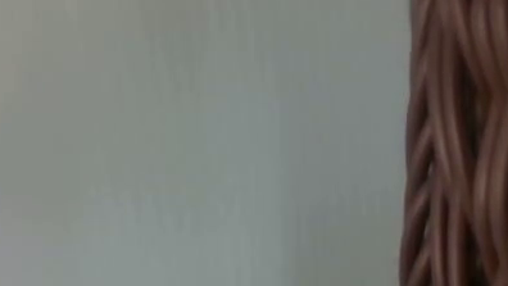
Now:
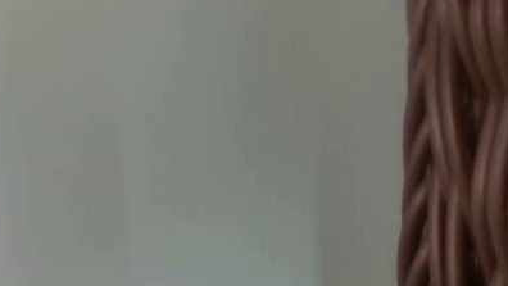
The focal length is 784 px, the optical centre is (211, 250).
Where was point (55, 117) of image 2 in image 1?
out of view
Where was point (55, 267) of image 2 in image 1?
out of view
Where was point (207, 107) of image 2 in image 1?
out of view
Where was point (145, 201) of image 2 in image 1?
[37, 105]
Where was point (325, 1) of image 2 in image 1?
out of view
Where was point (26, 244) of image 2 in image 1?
out of view
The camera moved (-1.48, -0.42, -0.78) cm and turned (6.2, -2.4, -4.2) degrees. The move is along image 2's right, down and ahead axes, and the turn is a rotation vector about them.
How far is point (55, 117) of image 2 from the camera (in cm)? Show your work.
In image 1: out of view, so can't triangulate
Estimated depth ≈ 18.9 cm
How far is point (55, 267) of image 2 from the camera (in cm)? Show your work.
In image 1: out of view, so can't triangulate
Estimated depth ≈ 19.3 cm
